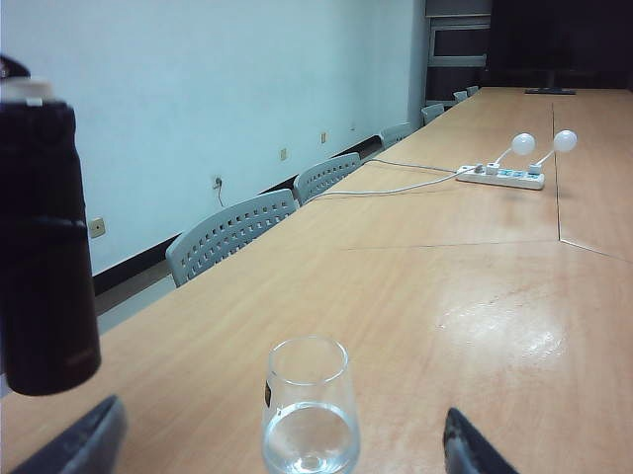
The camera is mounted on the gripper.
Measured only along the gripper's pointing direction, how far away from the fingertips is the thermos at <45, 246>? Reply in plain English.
Moving straight along its axis, the tool tip reaches the level of the thermos at <45, 246> after 178 mm.

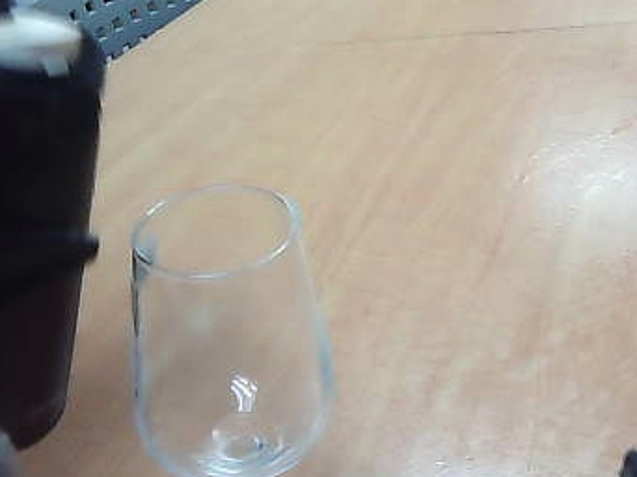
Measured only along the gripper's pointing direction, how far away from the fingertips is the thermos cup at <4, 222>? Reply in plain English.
Moving straight along its axis, the tool tip reaches the level of the thermos cup at <4, 222> after 199 mm.

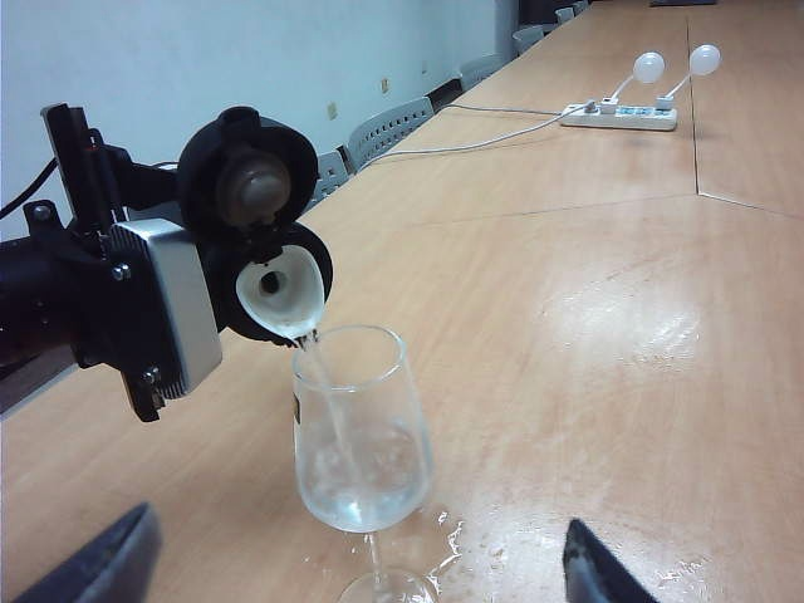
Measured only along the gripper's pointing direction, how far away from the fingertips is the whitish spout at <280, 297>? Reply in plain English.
Moving straight along its axis, the tool tip reaches the level of the whitish spout at <280, 297> after 182 mm.

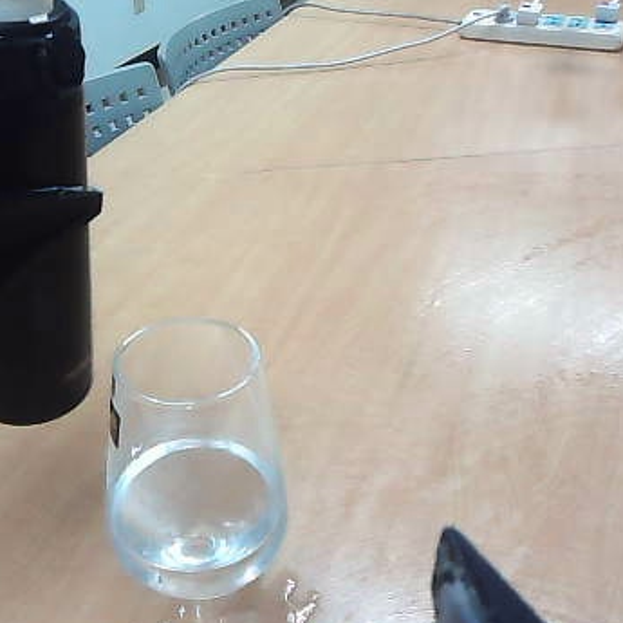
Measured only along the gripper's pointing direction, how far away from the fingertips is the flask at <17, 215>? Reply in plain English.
Moving straight along its axis, the tool tip reaches the level of the flask at <17, 215> after 234 mm.

